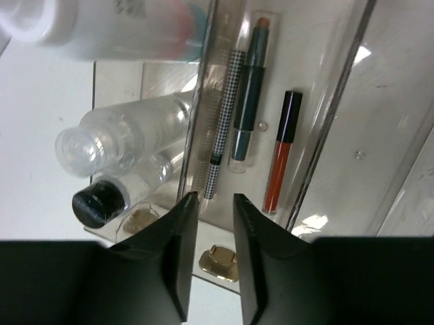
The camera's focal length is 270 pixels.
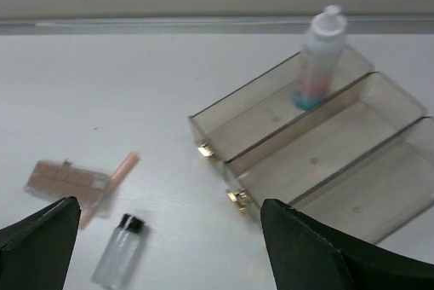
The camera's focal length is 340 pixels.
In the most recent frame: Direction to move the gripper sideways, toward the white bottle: right.
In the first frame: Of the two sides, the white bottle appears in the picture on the left.
